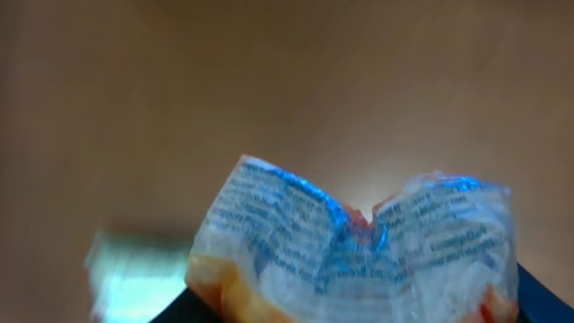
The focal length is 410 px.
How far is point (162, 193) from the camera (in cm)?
32.5
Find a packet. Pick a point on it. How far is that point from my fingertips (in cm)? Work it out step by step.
Where the fingertips would meet: at (347, 264), depth ≈ 9.5 cm
Packet: at (306, 273), depth ≈ 6.6 cm
Forward = object depth − fingertip depth = 6.6 − 9.5 = -2.9 cm
Right of the fingertips ≈ -0.7 cm
Down from the fingertips ≈ -0.9 cm
Distance = √(forward² + right² + down²) = √((-2.9)² + (-0.7)² + (-0.9)²) = 3.1 cm
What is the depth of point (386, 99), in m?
0.263
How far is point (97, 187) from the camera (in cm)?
34.5
